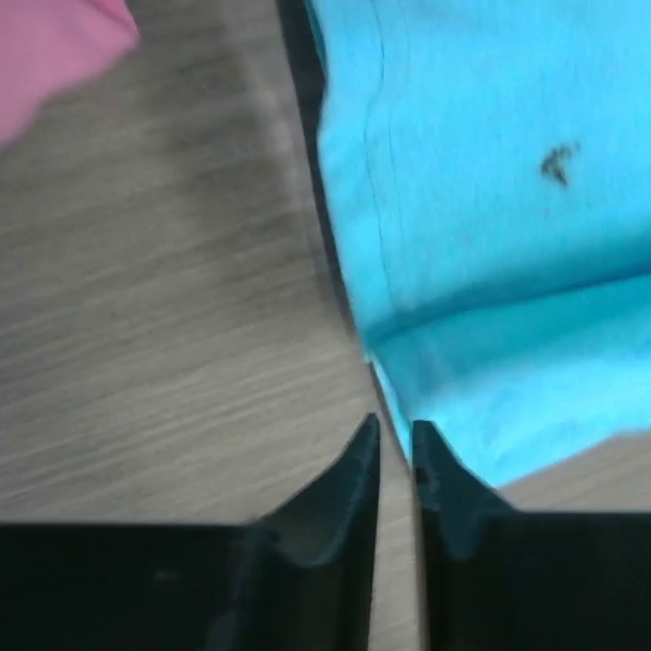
Using the pink t-shirt at pixel (10,52) as the anchor, say whether the turquoise cloth at pixel (604,206) is right or left of it in the image.
=> Right.
If the turquoise cloth at pixel (604,206) stays put, does the pink t-shirt at pixel (10,52) need a nudge closer to the camera or farther from the camera to meet it?
=> Farther.
